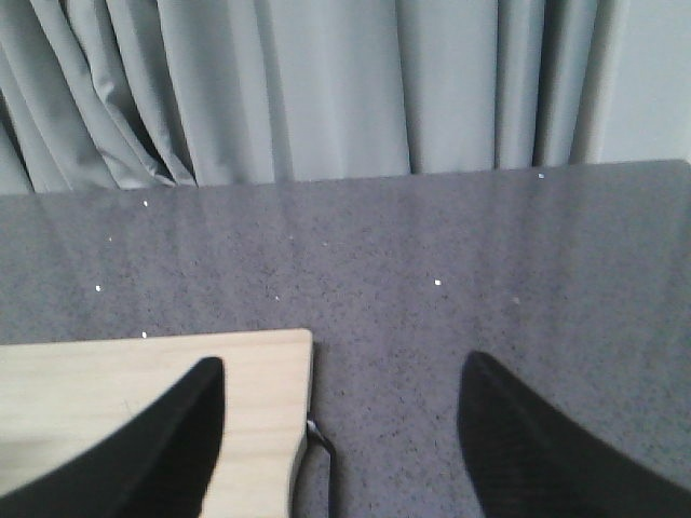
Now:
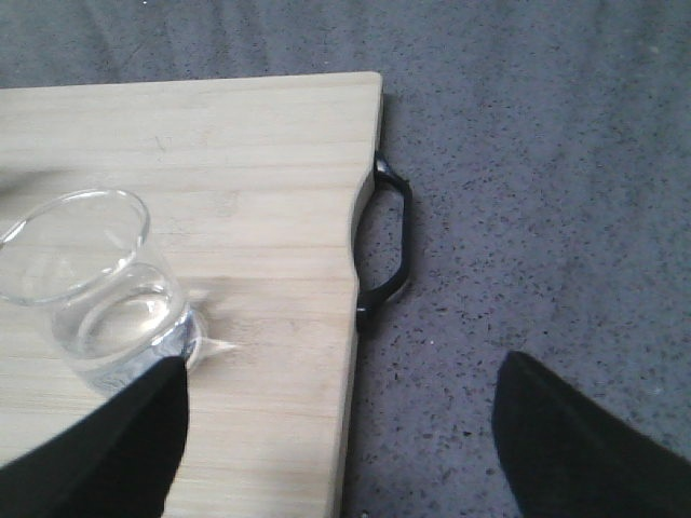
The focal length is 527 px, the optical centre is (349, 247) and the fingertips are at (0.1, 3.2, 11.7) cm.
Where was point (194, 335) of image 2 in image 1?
out of view
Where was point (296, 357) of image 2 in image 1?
out of view
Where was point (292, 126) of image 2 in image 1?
[240, 388]
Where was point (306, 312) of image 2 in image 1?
out of view
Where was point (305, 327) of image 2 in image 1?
out of view
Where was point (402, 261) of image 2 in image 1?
out of view
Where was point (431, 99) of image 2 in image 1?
[351, 348]
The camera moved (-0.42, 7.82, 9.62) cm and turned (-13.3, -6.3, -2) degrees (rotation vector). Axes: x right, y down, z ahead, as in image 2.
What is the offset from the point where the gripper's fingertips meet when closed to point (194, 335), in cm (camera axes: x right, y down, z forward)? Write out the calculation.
In image 1: out of view, so can't triangulate
Depth by eye ~ 20.1 cm
Right of the camera = (x - centre x) * depth / focal length = (194 - 349) * 20.1 / 527 = -5.9 cm
Down from the camera = (y - centre y) * depth / focal length = (335 - 247) * 20.1 / 527 = 3.4 cm
Offset = (right, down, depth) - fingertips = (-5.9, 3.4, 20.1) - (0.1, 3.2, 11.7) = (-6.0, 0.2, 8.4) cm
If I closed now, would that point be between the fingertips? no
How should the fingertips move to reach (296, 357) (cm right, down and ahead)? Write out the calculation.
In image 1: out of view, so can't triangulate
Depth by eye ~ 19.3 cm
Right of the camera = (x - centre x) * depth / focal length = (296 - 349) * 19.3 / 527 = -1.9 cm
Down from the camera = (y - centre y) * depth / focal length = (357 - 247) * 19.3 / 527 = 4.0 cm
Offset = (right, down, depth) - fingertips = (-1.9, 4.0, 19.3) - (0.1, 3.2, 11.7) = (-2.0, 0.8, 7.6) cm
If I closed now, would that point be between the fingertips? no
